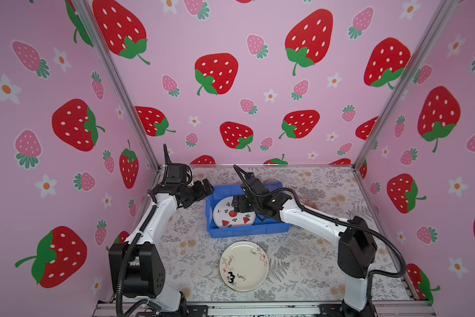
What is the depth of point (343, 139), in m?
1.139
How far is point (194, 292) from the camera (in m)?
0.817
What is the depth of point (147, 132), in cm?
109.5
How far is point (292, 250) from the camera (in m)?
0.915
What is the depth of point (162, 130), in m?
1.083
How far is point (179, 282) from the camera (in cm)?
83.8
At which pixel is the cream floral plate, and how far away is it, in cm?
(243, 266), 85.4 cm
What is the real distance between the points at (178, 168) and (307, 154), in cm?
80.0
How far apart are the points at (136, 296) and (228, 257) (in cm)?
42.8
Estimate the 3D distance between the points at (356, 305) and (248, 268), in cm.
39.1
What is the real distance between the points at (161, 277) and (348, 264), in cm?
44.3
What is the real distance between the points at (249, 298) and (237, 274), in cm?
9.5
